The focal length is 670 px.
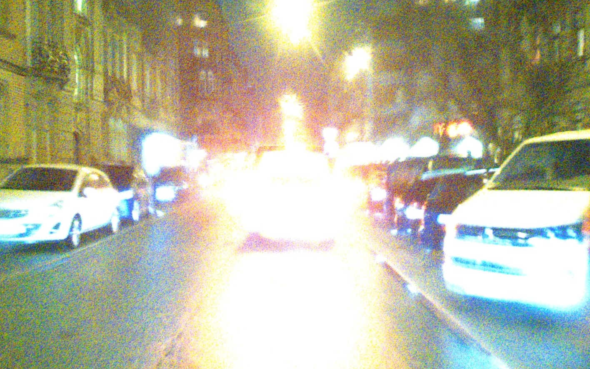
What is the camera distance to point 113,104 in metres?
30.0

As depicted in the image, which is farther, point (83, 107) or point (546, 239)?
point (83, 107)

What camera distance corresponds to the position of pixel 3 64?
1850 cm

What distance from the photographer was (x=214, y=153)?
239ft

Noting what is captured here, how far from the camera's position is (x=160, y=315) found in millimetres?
7106

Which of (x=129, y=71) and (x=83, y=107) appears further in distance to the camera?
(x=129, y=71)

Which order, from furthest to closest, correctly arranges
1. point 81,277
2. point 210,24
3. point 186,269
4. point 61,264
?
point 210,24
point 61,264
point 186,269
point 81,277

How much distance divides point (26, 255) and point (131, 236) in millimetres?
3226

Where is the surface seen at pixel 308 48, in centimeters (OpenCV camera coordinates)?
(76, -720, 3717)

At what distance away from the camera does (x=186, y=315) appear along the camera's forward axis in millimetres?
7347

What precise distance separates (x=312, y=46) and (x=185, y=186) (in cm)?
1355

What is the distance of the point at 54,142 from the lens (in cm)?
2350

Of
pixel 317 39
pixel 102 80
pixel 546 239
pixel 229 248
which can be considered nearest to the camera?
pixel 546 239

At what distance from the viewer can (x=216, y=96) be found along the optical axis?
72003 mm

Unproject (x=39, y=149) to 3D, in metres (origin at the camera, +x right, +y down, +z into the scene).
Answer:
(-8.41, -1.10, 22.24)

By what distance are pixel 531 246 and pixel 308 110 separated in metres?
31.1

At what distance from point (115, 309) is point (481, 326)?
3.91m

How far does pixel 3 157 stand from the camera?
63.3ft

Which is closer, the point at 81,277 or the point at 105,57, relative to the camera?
the point at 81,277

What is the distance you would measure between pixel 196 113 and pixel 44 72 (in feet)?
164

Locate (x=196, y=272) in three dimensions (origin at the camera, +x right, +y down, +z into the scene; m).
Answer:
(-1.46, 1.23, 9.99)

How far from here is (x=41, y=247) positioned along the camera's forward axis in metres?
11.7

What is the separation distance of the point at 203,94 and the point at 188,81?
1.97m
